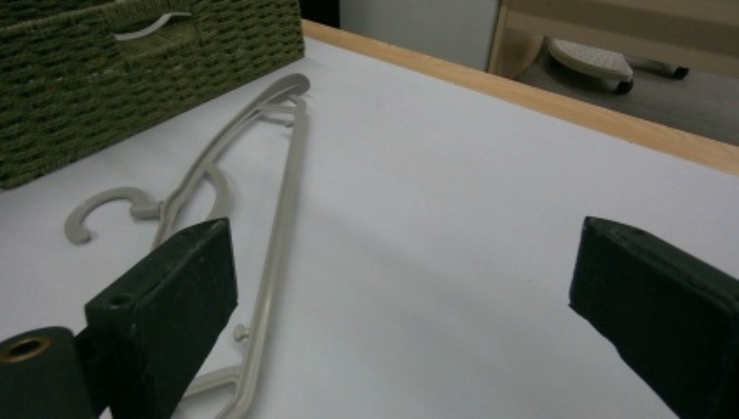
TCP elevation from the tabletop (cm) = 14.0
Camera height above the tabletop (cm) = 22.4
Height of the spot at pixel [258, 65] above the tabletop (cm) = 1.6
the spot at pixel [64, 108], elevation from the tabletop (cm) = 5.1
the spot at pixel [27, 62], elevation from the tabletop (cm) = 9.4
